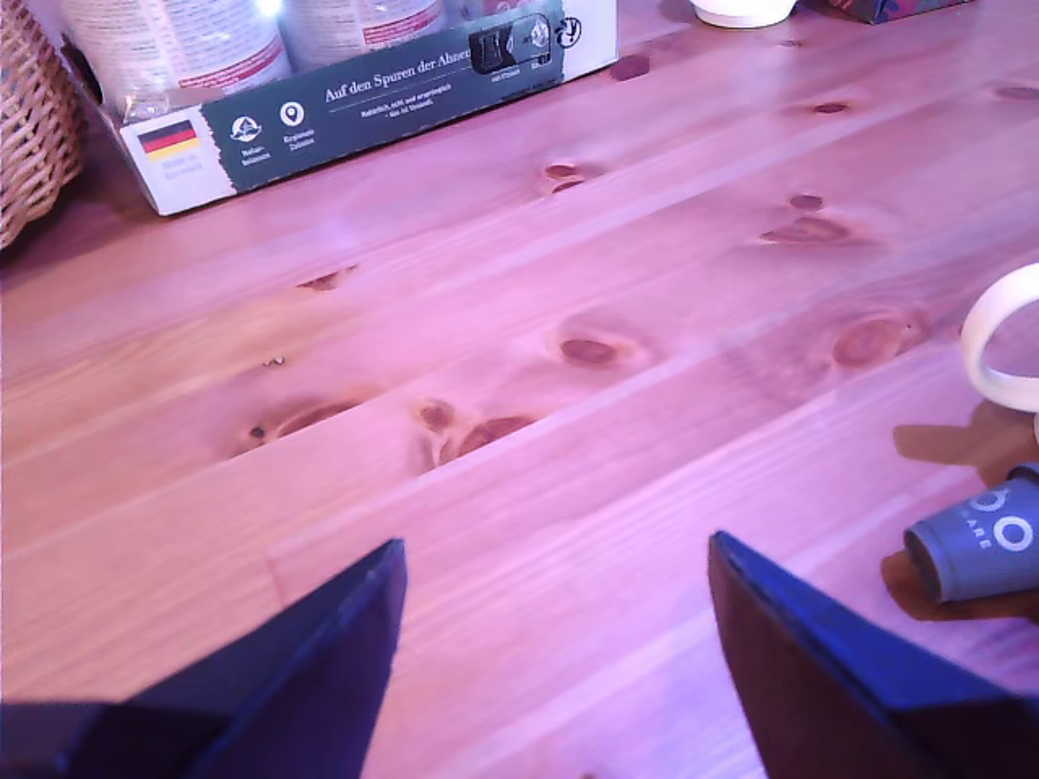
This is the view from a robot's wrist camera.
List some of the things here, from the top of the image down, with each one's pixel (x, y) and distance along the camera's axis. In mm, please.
1. white labeled can: [135, 49]; 360 mm
2. wicker basket: [41, 117]; 376 mm
3. white mug: [1017, 291]; 211 mm
4. blue cup: [986, 544]; 200 mm

